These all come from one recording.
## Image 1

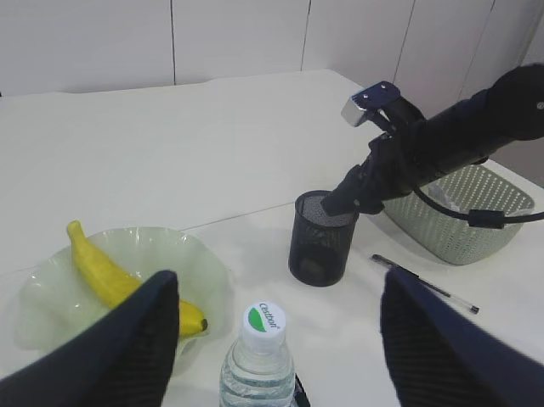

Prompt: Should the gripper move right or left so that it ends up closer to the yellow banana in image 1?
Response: Left

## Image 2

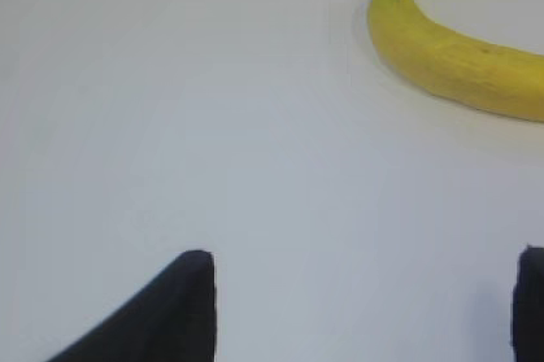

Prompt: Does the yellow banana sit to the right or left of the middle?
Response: Right

